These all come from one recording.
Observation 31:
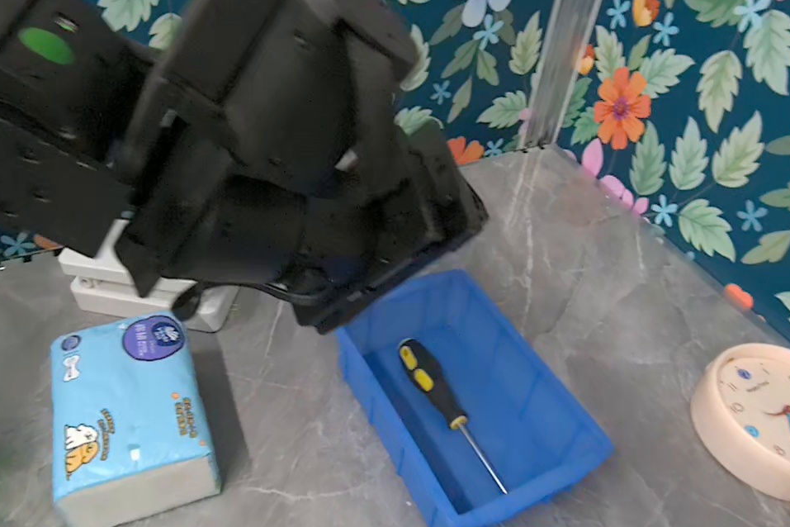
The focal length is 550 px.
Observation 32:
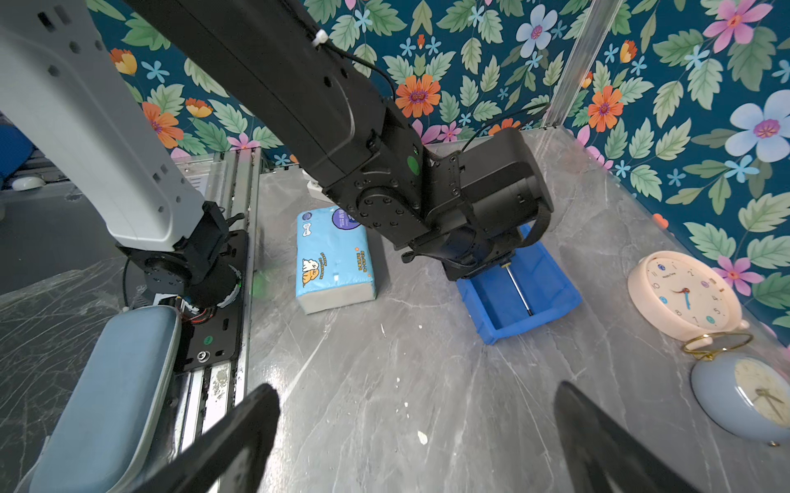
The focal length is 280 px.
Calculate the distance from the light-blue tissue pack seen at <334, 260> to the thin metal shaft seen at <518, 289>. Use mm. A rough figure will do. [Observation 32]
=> Looks like 272 millimeters.
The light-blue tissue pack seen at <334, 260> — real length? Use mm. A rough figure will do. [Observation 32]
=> 141 millimeters end to end.
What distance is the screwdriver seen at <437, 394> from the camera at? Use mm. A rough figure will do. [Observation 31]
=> It's 454 millimeters away.
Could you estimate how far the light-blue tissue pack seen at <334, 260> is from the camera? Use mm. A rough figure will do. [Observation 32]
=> 369 millimeters or so.
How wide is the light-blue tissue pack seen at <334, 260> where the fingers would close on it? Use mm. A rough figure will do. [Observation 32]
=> About 96 millimeters.
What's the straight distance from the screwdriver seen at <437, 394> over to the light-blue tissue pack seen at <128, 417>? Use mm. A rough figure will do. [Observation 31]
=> Estimated: 234 millimeters.
